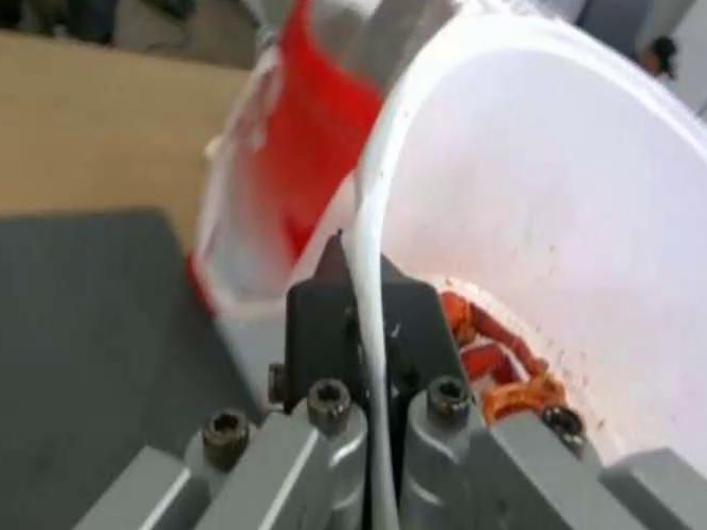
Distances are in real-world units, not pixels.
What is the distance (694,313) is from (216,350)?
0.410 meters

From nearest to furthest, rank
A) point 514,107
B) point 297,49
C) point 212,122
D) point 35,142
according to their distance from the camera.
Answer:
point 514,107
point 297,49
point 35,142
point 212,122

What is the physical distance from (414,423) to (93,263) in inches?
18.93

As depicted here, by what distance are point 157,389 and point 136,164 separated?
261 millimetres

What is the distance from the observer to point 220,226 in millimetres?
365

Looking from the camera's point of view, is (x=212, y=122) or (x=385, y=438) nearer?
(x=385, y=438)

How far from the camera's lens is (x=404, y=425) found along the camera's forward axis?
0.104 metres

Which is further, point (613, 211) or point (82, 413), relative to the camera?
point (82, 413)

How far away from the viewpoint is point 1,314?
0.410 meters

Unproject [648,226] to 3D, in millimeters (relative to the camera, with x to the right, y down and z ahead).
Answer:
(115, -11, 213)

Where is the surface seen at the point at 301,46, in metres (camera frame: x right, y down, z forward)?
(-0.030, -0.092, 0.289)

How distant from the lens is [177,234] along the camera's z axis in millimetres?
587

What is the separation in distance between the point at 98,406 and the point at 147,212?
0.216m

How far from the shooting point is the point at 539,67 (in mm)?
189

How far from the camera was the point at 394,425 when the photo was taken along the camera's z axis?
4.11 inches

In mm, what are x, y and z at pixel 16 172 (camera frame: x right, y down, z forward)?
(-354, -73, 507)

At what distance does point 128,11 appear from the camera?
2.507m

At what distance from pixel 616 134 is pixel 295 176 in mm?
166

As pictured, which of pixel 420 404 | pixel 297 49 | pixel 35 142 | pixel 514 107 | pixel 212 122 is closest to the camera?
pixel 420 404

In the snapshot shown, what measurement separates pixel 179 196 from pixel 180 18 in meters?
2.467

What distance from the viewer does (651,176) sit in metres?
0.207

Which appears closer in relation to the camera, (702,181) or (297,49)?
(702,181)

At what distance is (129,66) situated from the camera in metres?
0.743
